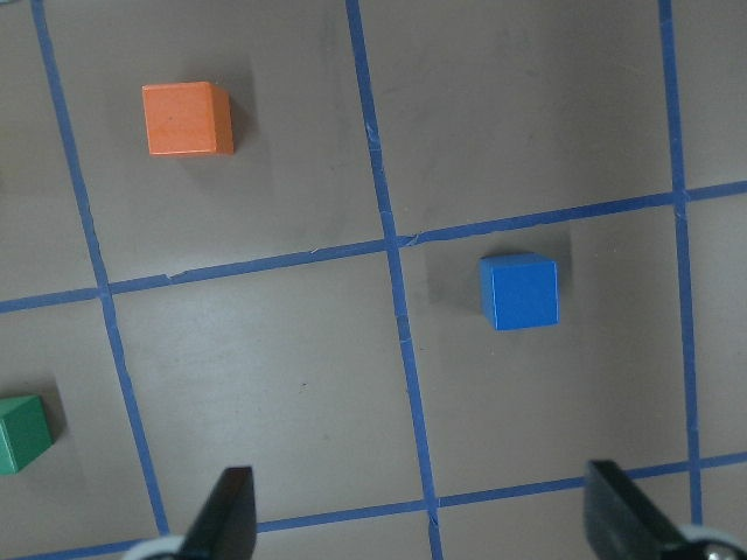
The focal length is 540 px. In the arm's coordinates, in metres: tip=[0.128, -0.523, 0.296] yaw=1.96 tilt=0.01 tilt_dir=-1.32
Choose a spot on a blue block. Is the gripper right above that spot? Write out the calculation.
Blue block: pixel (519, 282)
Where the gripper would land: (395, 309)
Offset right in the image ≈ 0.091 m
Offset up in the image ≈ 0.027 m
Image right, in the arm's axes = (cos(yaw), sin(yaw)) = (cos(1.96), sin(1.96)) = (-0.379, 0.925)
Image up, in the arm's axes = (-sin(yaw), cos(yaw)) = (-0.925, -0.379)
Move = offset right · image right + offset up · image up = 0.091 · (-0.379, 0.925) + 0.027 · (-0.925, -0.379) = (-0.059, 0.074) m
New position = tip + move = (0.128, -0.523) + (-0.059, 0.074) = (0.069, -0.449) m
Length of the move = √((-0.059)² + 0.074²) = 0.095 m
Lined up (within 0.02 m)? 0.095 ≥ 0.02, so no
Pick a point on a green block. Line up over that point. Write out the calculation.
Green block: pixel (25, 432)
Where the gripper would land: (395, 309)
Offset right in the image ≈ -0.311 m
Offset up in the image ≈ -0.095 m
Image right, in the arm's axes = (cos(yaw), sin(yaw)) = (cos(1.96), sin(1.96)) = (-0.379, 0.925)
Image up, in the arm's axes = (-sin(yaw), cos(yaw)) = (-0.925, -0.379)
Move = offset right · image right + offset up · image up = -0.311 · (-0.379, 0.925) + (-0.095) · (-0.925, -0.379) = (0.206, -0.252) m
New position = tip + move = (0.128, -0.523) + (0.206, -0.252) = (0.334, -0.775) m
Length of the move = √(0.206² + (-0.252)²) = 0.325 m
Lined up to begin with (within 0.02 m)? 0.325 ≥ 0.02, so no
